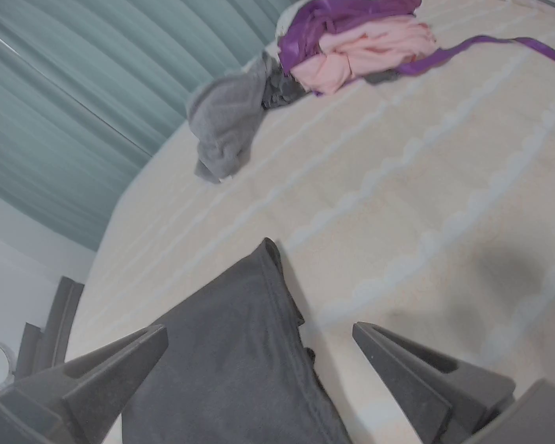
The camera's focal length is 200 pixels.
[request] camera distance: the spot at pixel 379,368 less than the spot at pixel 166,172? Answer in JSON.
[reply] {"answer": true}
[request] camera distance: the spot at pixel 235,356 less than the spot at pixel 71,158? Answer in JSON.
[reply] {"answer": true}
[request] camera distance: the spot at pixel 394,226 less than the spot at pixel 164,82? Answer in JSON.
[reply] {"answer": true}
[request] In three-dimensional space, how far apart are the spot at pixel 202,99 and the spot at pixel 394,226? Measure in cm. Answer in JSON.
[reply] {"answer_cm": 38.8}
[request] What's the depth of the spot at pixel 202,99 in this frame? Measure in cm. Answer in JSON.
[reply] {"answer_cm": 34.5}
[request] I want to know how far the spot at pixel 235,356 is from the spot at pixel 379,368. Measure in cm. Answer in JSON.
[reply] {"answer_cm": 12.8}
